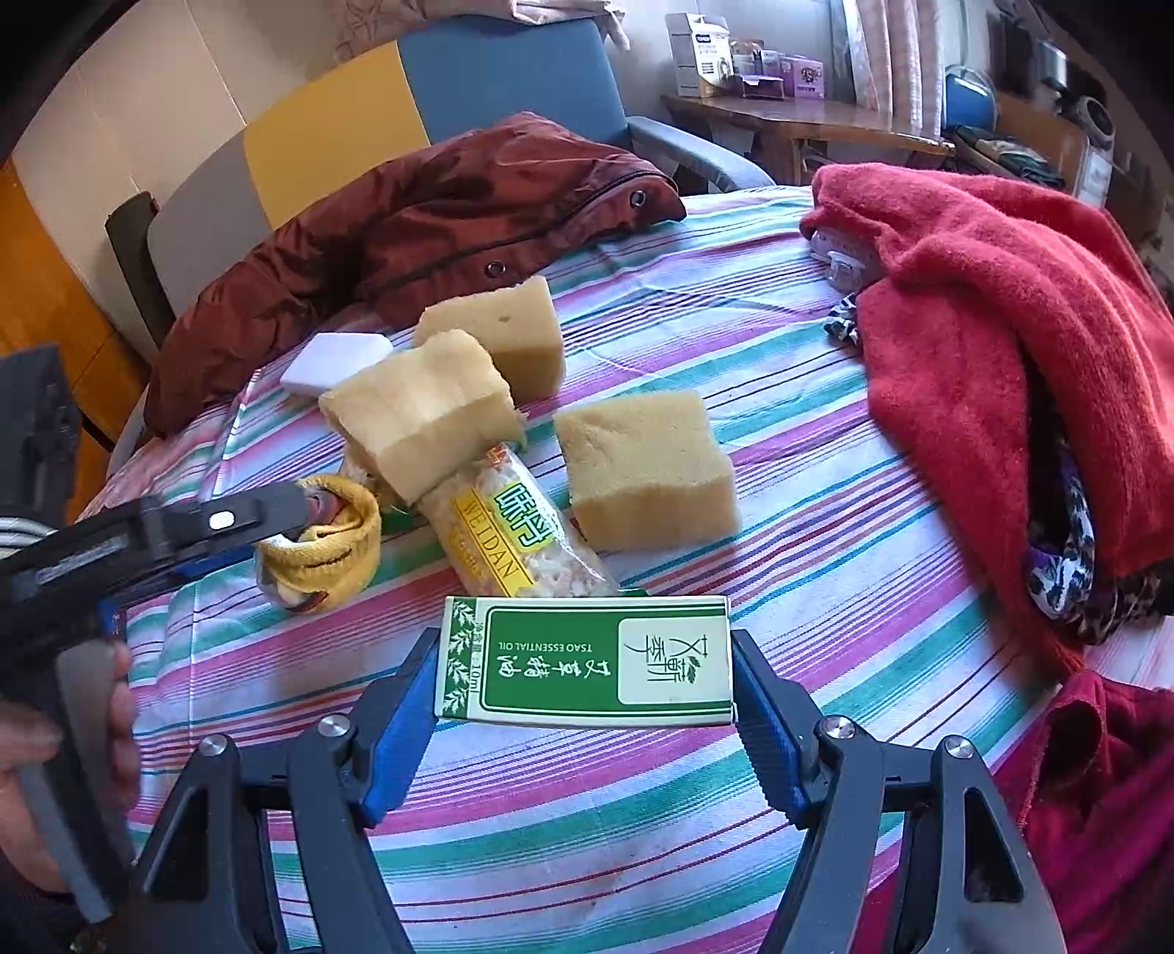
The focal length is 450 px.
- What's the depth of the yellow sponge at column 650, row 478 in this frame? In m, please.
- ~0.158 metres
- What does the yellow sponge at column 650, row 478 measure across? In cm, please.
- ~5.9 centimetres
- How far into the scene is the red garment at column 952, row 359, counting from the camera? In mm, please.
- ~151 millimetres
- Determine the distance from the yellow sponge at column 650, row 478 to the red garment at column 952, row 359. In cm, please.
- ~16.2 centimetres
